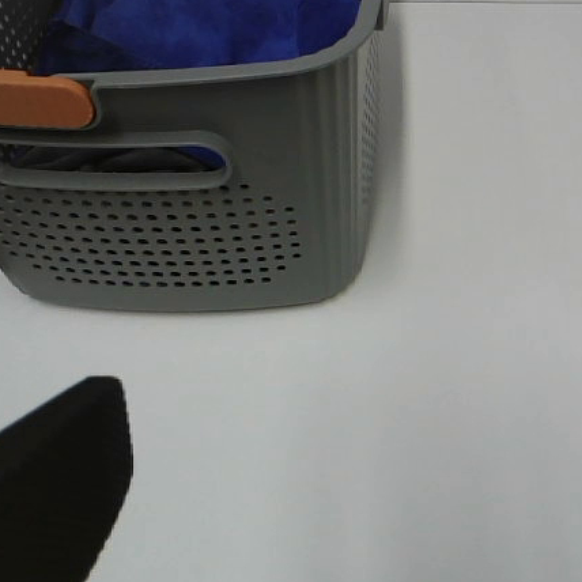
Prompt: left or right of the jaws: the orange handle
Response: left

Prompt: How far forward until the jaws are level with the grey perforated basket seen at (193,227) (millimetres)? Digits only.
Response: 239

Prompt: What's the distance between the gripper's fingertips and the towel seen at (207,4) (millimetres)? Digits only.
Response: 446

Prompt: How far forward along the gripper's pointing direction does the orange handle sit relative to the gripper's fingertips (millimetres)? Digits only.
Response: 186

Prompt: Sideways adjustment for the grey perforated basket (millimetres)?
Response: left 103

